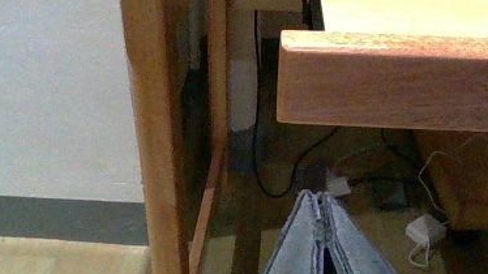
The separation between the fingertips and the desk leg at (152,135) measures 16.9 inches.
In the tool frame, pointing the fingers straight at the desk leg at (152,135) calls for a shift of 4.8 inches to the left and 8.5 inches down.
